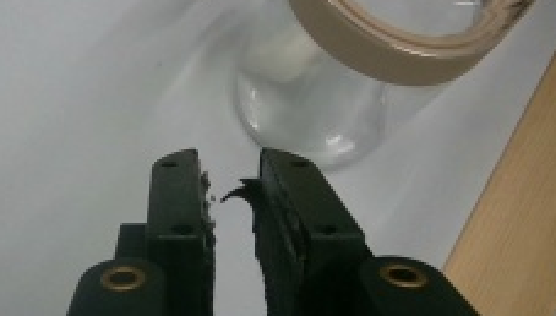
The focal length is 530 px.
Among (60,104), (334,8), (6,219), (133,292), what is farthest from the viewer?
(60,104)

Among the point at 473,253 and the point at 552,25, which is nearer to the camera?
the point at 473,253

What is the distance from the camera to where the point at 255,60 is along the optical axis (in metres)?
0.267

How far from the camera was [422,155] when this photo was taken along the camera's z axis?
282 millimetres

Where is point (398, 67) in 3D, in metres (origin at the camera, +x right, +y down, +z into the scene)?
(0.036, -0.028, 0.178)

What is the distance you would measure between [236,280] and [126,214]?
0.055 m

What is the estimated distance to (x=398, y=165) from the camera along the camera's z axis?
0.274 m

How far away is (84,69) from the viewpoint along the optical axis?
9.44 inches

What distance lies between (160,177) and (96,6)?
0.608 feet

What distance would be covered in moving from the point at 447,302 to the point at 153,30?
0.222 meters

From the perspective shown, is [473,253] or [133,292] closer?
[133,292]

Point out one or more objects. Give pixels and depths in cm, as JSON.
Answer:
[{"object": "jar", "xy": [356, 40], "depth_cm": 17.4}]

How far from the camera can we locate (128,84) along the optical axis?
0.801 ft

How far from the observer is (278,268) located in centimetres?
9.5

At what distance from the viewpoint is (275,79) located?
0.871 ft

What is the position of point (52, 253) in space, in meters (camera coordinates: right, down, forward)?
(-0.091, 0.038, 0.201)

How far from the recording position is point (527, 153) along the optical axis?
31.7 cm

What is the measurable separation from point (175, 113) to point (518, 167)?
0.189m
